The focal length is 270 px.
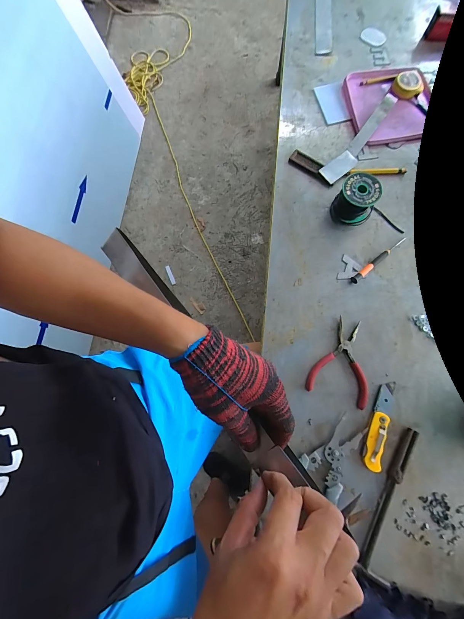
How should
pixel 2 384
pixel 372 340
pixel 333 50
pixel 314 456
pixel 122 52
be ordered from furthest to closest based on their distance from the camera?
pixel 122 52 → pixel 333 50 → pixel 372 340 → pixel 314 456 → pixel 2 384

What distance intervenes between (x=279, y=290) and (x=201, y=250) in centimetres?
92.0

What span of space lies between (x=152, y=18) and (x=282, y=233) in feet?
7.25

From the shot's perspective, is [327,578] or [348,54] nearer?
[327,578]

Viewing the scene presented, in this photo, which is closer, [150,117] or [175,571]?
[175,571]

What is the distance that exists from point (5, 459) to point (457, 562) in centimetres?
61.4

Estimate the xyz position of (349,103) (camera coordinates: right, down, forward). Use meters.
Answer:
(0.270, -0.475, 0.620)

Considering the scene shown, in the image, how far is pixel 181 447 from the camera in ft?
1.49

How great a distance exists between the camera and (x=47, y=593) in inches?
9.50

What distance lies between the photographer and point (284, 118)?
2.040ft

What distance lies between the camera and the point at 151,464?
15.10 inches

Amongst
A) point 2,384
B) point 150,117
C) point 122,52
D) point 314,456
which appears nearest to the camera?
point 2,384

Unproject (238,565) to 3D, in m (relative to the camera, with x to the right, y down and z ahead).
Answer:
(0.005, 0.183, 0.192)

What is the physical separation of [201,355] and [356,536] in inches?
16.44

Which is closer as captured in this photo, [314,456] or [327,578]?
[327,578]

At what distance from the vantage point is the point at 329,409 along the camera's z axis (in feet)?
1.52

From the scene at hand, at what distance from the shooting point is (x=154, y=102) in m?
1.60

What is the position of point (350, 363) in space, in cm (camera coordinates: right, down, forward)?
(20.9, 9.5, 47.7)

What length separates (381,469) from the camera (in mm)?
426

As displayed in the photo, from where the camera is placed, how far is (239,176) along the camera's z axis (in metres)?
1.47

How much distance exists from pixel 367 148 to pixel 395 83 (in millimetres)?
184

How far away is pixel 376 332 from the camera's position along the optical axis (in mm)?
488

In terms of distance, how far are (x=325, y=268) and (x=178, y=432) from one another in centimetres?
40.0
